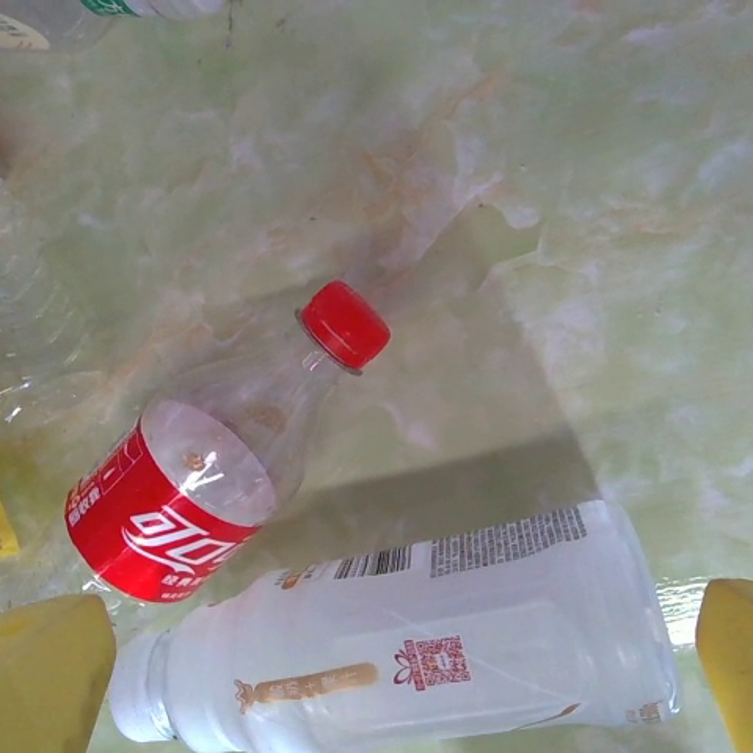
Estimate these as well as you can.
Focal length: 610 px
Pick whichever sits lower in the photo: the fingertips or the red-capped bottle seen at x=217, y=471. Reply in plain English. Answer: The fingertips are lower in the photo.
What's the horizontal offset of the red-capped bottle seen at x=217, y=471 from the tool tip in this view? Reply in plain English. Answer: The lateral move that lines the hand up with the red-capped bottle seen at x=217, y=471 is 2.5 in to the left.
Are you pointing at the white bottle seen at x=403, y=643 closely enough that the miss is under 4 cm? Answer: No.
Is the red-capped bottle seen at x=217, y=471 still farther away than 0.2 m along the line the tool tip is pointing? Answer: No.
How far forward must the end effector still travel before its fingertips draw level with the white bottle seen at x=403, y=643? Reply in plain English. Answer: The axial distance from the jaws to the white bottle seen at x=403, y=643 is 2.7 in.
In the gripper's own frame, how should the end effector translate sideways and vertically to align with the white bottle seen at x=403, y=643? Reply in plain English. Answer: In the gripper frame, pointing the fingers straight at the white bottle seen at x=403, y=643 calls for a shift of 0.1 in to the right and 3.2 in down.
